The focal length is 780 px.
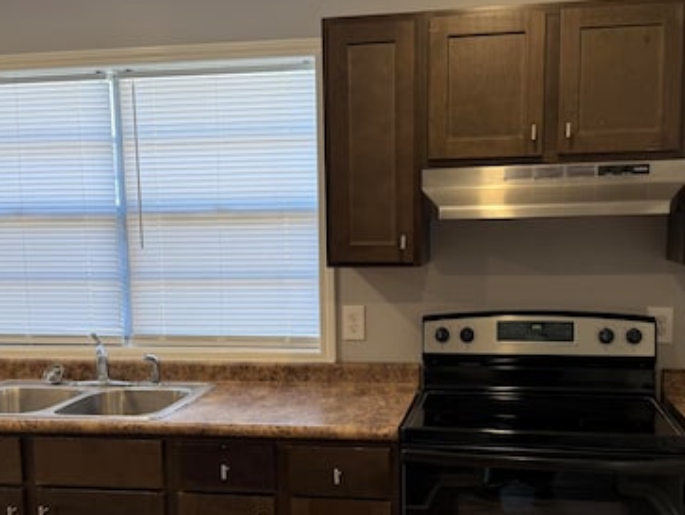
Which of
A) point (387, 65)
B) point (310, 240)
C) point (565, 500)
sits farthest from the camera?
point (310, 240)

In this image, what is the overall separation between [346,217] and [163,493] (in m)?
1.04

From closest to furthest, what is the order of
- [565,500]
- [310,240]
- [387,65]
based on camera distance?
[565,500]
[387,65]
[310,240]

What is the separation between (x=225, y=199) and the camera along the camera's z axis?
3.02 m

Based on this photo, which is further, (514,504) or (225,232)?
(225,232)

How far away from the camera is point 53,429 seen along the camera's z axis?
7.80ft

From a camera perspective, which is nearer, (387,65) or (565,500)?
(565,500)

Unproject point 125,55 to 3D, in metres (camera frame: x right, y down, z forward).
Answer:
(-0.80, -0.74, 2.97)

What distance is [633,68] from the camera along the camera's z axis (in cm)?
236

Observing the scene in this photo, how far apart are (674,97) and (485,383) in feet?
3.54

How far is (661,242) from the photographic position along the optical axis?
2.65 metres

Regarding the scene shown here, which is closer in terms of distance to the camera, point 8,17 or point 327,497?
point 327,497

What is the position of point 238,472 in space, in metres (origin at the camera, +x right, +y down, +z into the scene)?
(-0.31, 0.65, 2.30)

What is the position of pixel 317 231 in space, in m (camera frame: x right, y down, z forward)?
(-0.09, -0.10, 2.93)

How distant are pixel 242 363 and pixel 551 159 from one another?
1.34 meters

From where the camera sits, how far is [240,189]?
300 centimetres

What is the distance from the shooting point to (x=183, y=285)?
3.07 m

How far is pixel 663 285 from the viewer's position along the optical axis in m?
2.66

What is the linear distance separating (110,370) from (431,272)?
128cm

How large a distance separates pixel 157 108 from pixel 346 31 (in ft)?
2.92

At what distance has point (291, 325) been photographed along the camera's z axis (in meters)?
2.99

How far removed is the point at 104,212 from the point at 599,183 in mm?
1867

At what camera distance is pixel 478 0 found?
2.73m
